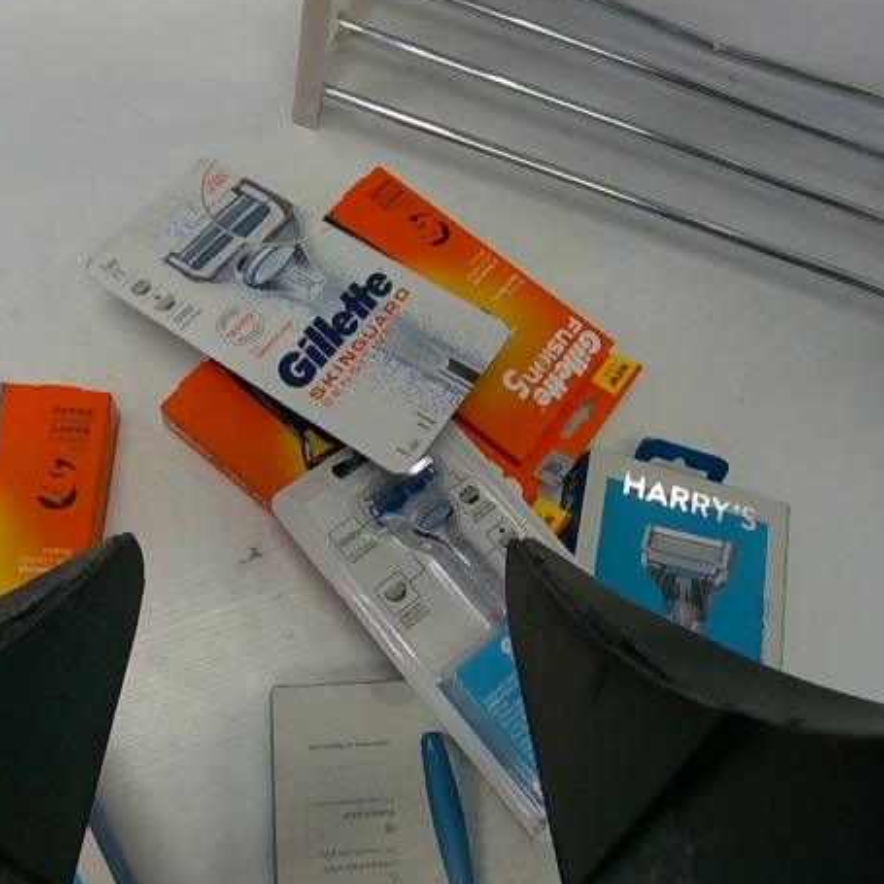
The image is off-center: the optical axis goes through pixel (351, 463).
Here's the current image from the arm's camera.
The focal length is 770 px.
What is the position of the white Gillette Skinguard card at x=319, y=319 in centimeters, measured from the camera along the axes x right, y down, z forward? (-1.6, -7.2, 38.5)
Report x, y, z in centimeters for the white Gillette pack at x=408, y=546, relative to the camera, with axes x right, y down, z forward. (2.7, 4.0, 36.5)
